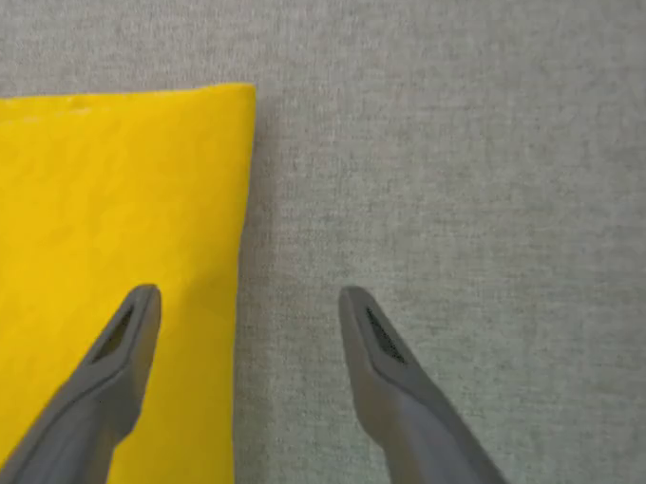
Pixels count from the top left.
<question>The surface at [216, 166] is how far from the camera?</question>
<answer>Maybe 127 mm.</answer>
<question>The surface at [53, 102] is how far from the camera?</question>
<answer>Maybe 142 mm.</answer>
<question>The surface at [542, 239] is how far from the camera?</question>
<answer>Maybe 138 mm.</answer>
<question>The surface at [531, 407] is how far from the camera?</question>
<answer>Maybe 132 mm.</answer>
